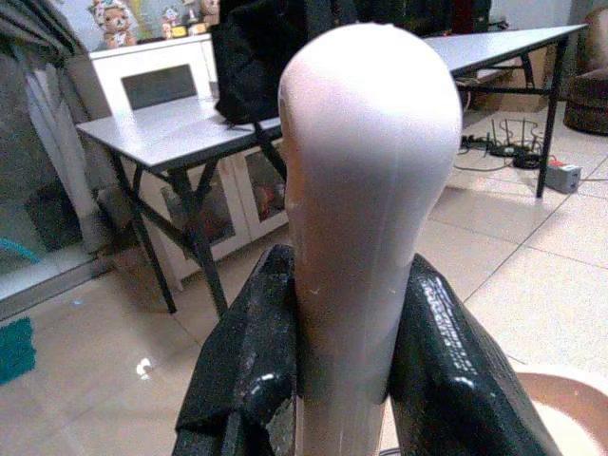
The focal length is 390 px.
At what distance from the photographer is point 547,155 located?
56.52 inches

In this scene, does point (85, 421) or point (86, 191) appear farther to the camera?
point (86, 191)

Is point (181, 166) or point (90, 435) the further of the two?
point (90, 435)

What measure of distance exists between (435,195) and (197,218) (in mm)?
673

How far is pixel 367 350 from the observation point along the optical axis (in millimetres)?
67

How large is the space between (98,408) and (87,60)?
3.140 feet

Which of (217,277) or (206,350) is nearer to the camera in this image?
(206,350)

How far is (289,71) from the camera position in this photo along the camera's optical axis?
0.066 m

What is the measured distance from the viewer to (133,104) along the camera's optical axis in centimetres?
114.4

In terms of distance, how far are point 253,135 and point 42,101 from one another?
3.298ft

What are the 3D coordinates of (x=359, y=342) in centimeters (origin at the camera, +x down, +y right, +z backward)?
(2.0, 0.9, -6.6)

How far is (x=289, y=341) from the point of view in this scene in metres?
0.061

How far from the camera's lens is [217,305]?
743 millimetres

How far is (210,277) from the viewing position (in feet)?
2.397

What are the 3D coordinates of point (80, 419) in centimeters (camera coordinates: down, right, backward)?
(47.6, -56.0, -95.3)

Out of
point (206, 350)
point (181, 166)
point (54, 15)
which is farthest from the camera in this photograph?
point (54, 15)

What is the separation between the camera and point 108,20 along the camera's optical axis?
4.755 feet

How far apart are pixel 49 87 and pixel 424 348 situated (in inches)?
62.34

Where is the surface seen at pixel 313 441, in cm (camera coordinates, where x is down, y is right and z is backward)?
(4.9, 0.1, -8.7)

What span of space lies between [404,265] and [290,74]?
3.7 cm

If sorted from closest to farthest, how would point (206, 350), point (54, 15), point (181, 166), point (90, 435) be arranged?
point (206, 350) < point (181, 166) < point (90, 435) < point (54, 15)

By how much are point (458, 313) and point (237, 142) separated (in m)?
0.652

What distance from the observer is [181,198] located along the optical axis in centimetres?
67.5
